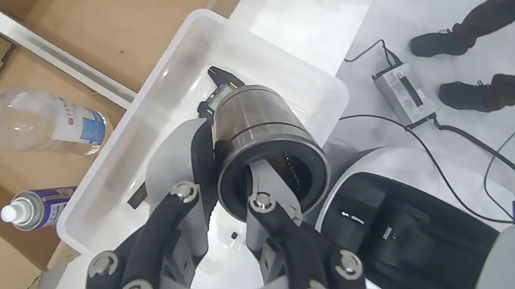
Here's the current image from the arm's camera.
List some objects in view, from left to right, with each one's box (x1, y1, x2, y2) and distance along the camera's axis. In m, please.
- purple spray can: [0, 186, 77, 231]; 0.248 m
- white plastic bin: [57, 9, 349, 255]; 0.316 m
- black digital caliper: [127, 66, 245, 209]; 0.337 m
- grey power adapter: [372, 63, 439, 128]; 0.947 m

